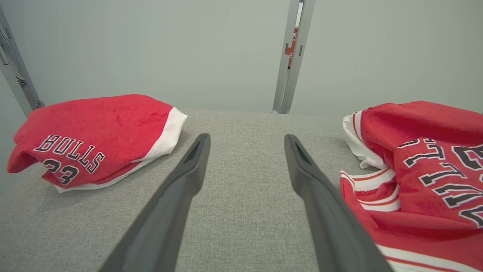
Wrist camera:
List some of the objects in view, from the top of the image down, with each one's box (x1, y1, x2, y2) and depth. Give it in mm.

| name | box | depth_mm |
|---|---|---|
| red bulls cloth | [7, 94, 187, 193] | 210 |
| red basketball jersey | [340, 101, 483, 271] | 194 |

